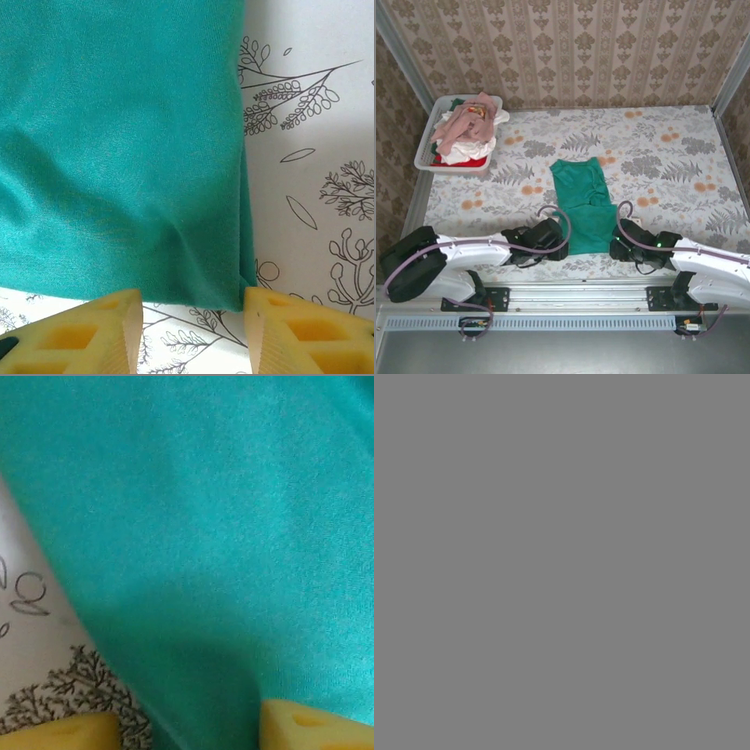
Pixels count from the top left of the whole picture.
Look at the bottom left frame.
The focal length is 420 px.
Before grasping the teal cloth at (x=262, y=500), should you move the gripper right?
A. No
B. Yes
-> B
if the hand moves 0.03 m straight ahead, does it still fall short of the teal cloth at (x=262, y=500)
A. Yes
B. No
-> B
